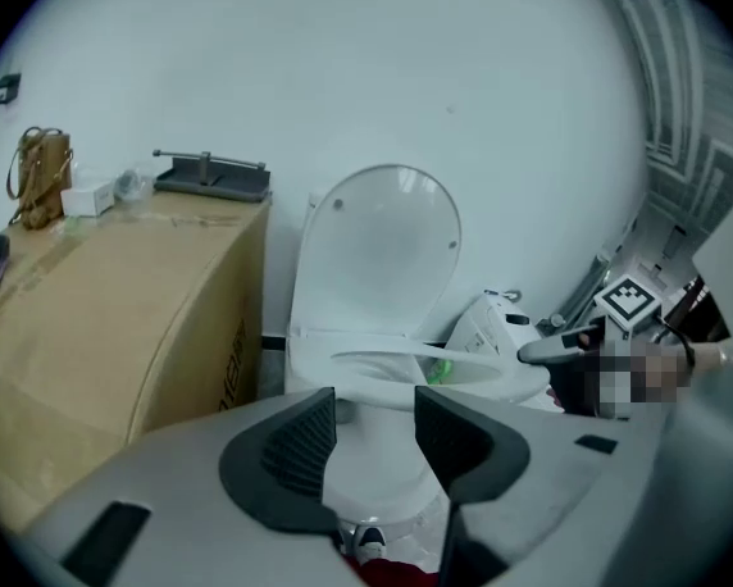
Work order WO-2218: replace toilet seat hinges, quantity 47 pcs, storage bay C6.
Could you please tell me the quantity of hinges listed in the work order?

47 pcs

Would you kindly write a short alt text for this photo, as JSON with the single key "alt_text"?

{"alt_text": "Fisheye view from above a gripper facing a white toilet with its lid raised, beside a large cardboard box."}

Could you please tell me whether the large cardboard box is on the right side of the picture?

No, it isn't.

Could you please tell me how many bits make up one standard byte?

Eight bits

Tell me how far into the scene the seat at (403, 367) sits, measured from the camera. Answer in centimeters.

49.2 centimetres.

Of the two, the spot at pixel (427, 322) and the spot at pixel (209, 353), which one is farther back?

The spot at pixel (427, 322).

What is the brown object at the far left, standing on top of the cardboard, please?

It is a brown bag with a strap.

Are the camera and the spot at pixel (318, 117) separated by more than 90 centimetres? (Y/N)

N.

